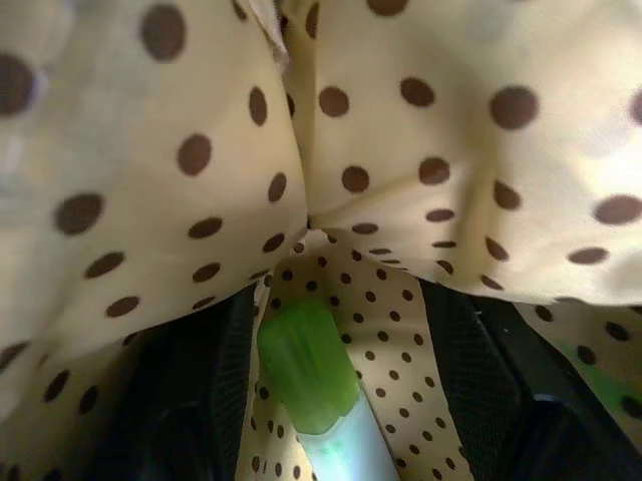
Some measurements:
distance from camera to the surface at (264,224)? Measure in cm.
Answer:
6.3 centimetres
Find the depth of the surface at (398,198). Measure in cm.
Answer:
6.1 centimetres
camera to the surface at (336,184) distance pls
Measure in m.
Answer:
0.065 metres
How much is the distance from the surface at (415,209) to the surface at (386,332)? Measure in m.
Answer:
0.066 metres
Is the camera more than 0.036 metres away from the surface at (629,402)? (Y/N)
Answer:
Y
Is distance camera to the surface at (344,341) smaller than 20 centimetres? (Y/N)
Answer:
Y
